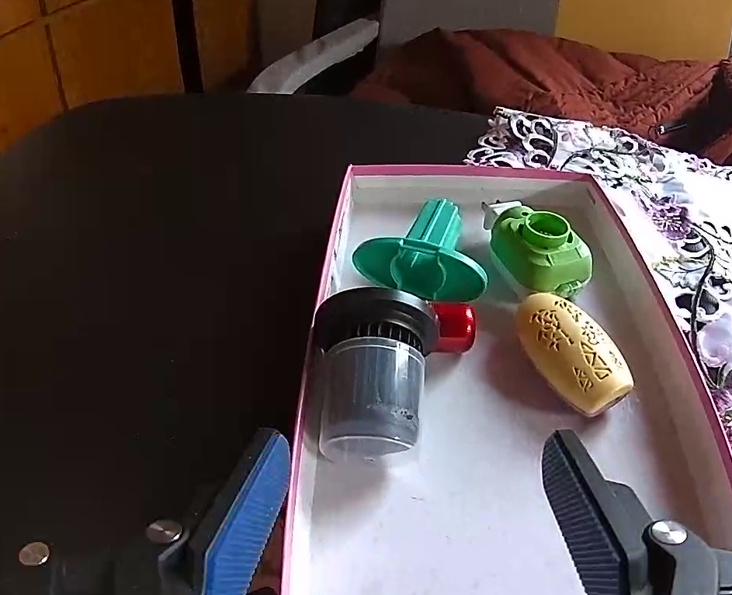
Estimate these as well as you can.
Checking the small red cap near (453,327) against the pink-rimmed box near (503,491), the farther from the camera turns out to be the small red cap.
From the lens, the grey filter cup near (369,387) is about 7.5 inches away.
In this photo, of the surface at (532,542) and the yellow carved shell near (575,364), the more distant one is the yellow carved shell near (575,364).
